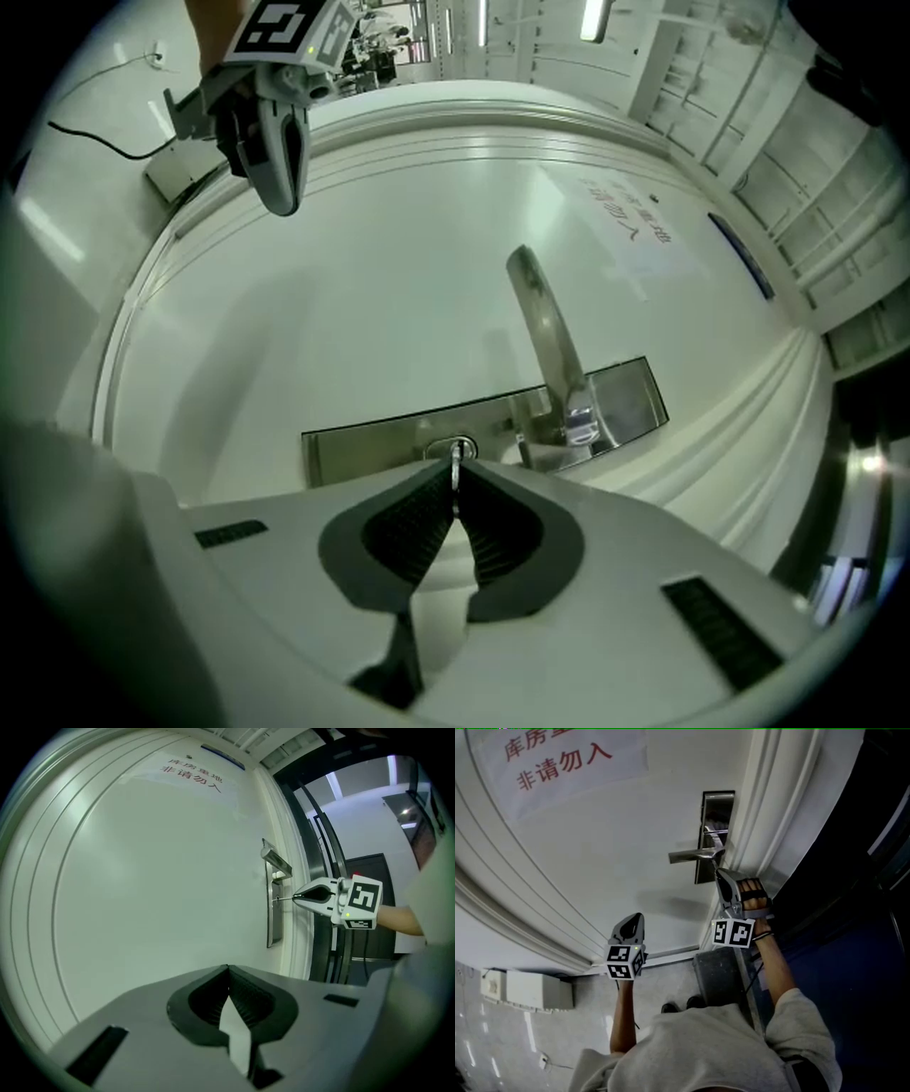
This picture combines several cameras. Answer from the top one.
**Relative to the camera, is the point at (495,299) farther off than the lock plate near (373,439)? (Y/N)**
Y.

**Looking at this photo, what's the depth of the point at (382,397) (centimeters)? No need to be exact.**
18cm.

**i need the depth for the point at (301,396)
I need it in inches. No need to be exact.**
7in.

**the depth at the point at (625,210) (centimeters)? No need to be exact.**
28cm.

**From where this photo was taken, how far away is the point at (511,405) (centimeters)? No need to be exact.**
17cm.

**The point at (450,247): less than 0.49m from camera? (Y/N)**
Y.

